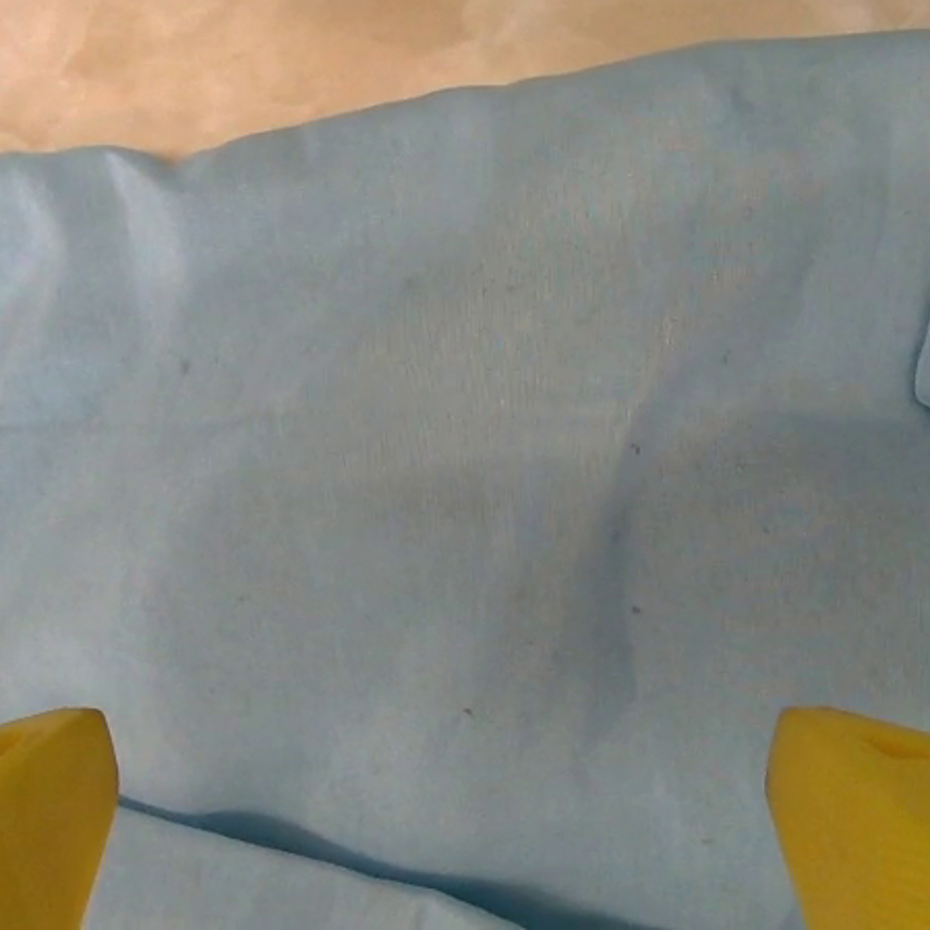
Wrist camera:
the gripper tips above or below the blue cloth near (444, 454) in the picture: below
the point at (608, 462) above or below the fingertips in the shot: above
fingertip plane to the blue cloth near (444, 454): 5.1 inches
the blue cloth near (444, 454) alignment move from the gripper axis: 0.1 inches right, then 1.1 inches down
